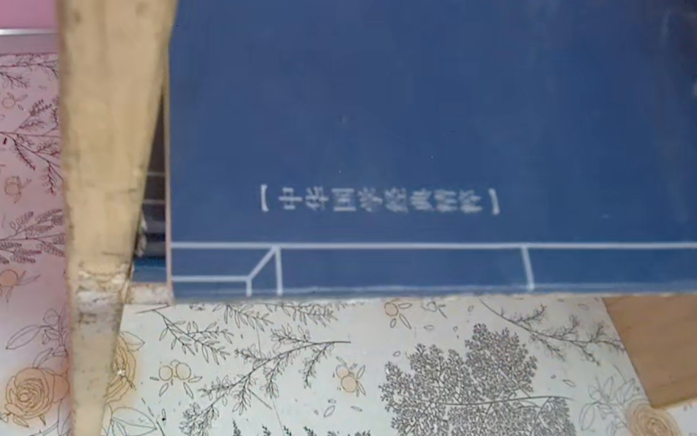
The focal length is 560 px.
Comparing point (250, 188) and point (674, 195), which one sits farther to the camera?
point (674, 195)

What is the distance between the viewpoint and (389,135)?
0.125 meters

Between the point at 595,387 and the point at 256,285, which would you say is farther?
the point at 595,387

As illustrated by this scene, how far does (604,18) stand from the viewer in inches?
6.25

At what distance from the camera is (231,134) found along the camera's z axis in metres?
0.109

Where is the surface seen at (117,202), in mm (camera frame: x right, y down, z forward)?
(-42, -2, 95)

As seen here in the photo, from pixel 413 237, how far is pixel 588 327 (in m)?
0.387

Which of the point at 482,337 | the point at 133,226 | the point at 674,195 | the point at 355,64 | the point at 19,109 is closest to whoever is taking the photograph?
the point at 133,226

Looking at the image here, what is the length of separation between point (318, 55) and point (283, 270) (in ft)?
0.148

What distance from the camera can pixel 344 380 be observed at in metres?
0.371

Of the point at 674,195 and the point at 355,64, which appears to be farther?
the point at 674,195

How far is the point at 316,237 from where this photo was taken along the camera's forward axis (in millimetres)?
112

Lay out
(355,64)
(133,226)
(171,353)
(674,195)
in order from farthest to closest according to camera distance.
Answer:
(171,353)
(674,195)
(355,64)
(133,226)

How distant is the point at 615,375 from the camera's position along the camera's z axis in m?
0.459

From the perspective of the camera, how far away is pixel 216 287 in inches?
3.99

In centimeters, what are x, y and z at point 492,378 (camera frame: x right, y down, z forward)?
(8.7, 9.8, 41.6)

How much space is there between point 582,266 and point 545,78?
0.137 ft

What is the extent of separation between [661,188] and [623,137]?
0.013m

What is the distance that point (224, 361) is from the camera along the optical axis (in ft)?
1.125

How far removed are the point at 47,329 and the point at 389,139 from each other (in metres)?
0.270

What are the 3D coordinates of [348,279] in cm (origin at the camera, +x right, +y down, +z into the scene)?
(-0.1, 1.1, 11.2)

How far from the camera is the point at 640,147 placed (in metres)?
0.153

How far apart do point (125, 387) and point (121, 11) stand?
0.295 m
